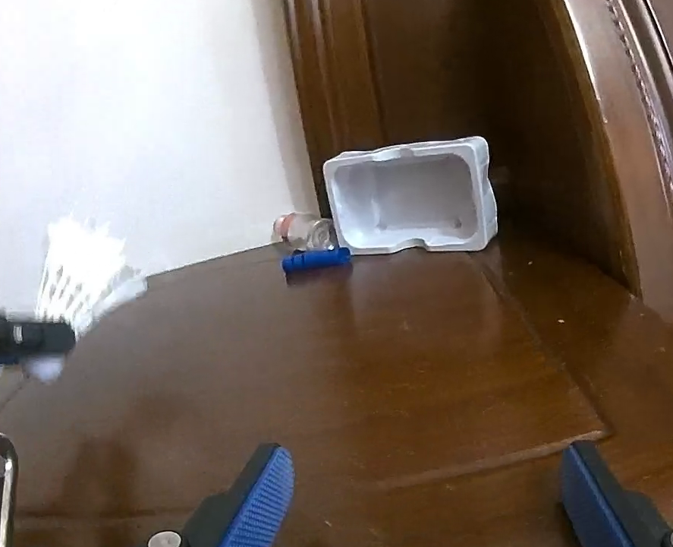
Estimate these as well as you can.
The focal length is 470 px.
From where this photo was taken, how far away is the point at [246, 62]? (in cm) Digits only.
38.8
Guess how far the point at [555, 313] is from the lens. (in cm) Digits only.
20.4
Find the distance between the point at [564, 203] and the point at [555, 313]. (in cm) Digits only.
11.5
